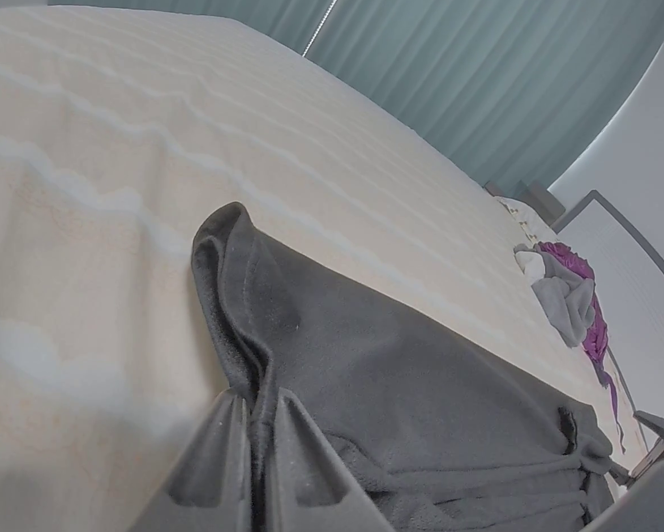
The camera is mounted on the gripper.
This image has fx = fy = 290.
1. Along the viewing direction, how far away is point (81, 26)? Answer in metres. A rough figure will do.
0.21 m
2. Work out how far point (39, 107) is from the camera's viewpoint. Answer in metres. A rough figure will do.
0.11 m
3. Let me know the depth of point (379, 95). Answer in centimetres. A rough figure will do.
141 cm
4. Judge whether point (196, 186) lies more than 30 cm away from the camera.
no
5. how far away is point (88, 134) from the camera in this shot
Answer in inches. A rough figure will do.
5 in
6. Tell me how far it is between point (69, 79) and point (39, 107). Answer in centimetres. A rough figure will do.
6 cm
